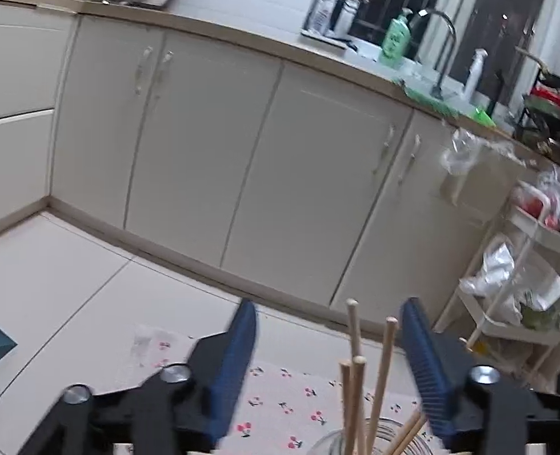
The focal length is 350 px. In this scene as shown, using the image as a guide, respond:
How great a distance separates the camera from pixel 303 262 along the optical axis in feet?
3.579

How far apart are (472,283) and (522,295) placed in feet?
0.481

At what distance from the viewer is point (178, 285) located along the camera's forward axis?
1.113 meters

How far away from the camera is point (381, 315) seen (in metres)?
1.109

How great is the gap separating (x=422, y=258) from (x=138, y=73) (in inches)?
40.54

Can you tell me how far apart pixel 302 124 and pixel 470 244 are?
0.601m

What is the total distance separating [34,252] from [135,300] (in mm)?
407

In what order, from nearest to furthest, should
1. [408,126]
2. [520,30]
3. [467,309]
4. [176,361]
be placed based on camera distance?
1. [176,361]
2. [408,126]
3. [467,309]
4. [520,30]

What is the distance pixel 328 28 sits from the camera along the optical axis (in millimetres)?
1372

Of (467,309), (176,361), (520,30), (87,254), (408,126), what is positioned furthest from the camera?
(520,30)

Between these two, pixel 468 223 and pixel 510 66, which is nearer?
pixel 468 223

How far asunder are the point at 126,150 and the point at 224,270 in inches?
19.88

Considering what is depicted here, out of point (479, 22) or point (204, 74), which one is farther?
point (479, 22)

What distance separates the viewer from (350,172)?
96.0cm

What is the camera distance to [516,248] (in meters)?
0.770

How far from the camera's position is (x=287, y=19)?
1313 mm

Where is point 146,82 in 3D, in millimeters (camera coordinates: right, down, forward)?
(-413, -428, 947)

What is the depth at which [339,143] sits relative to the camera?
3.071ft

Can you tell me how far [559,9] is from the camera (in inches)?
42.63

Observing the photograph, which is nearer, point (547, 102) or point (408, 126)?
point (408, 126)

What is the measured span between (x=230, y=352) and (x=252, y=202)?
3.144 ft

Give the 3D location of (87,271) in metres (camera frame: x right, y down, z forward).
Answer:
(-0.621, 0.141, 1.007)

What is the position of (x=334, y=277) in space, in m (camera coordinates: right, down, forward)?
(0.170, 0.158, 1.095)
